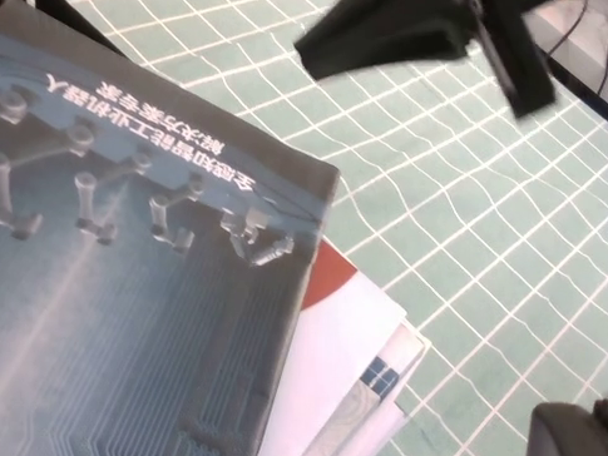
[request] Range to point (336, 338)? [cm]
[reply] Maybe 33.9 cm.
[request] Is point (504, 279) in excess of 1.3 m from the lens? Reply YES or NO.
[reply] NO
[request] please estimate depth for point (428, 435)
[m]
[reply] Point (428, 435) sits about 0.500 m away.
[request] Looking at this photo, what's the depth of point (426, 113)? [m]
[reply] Close to 0.758 m.
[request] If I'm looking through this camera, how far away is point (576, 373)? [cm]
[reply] 60.8 cm or so.
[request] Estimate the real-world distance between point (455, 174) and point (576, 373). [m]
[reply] Approximately 0.209 m.
